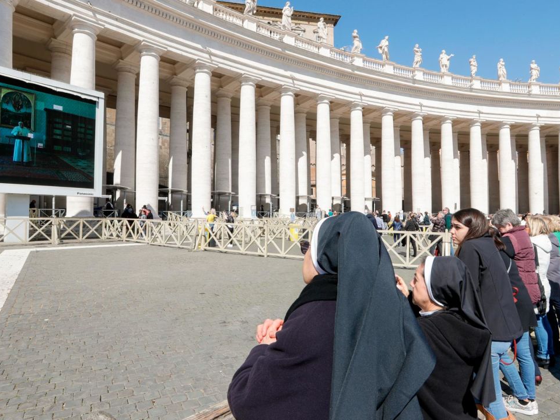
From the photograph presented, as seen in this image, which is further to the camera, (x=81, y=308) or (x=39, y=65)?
(x=39, y=65)

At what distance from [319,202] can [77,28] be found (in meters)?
18.2

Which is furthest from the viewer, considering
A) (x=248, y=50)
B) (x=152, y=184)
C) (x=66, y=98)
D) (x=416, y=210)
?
(x=416, y=210)

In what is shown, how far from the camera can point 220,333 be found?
497 centimetres

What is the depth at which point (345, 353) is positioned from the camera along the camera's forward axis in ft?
3.99

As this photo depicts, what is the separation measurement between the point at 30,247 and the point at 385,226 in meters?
17.2

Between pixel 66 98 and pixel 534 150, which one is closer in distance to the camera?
pixel 66 98

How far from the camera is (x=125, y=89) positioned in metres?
22.5

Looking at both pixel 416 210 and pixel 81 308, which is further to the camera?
pixel 416 210

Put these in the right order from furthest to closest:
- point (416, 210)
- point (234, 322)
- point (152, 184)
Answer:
1. point (416, 210)
2. point (152, 184)
3. point (234, 322)

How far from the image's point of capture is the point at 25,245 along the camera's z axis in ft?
47.1

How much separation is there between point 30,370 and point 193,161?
743 inches

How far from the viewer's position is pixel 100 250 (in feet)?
43.2

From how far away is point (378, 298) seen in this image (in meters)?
1.27

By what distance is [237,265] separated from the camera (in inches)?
427

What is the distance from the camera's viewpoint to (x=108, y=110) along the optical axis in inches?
1432

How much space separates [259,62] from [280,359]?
83.6 ft

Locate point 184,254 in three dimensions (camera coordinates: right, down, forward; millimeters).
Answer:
(-3468, 1602, 13031)

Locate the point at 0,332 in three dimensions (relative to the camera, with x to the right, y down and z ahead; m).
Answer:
(-3.71, 1.63, 4.83)

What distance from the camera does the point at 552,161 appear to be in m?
41.9

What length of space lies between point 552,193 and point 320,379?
49.5 m

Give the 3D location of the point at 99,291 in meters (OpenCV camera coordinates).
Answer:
(-3.51, 1.60, 7.03)

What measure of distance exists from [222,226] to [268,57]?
15.5 meters
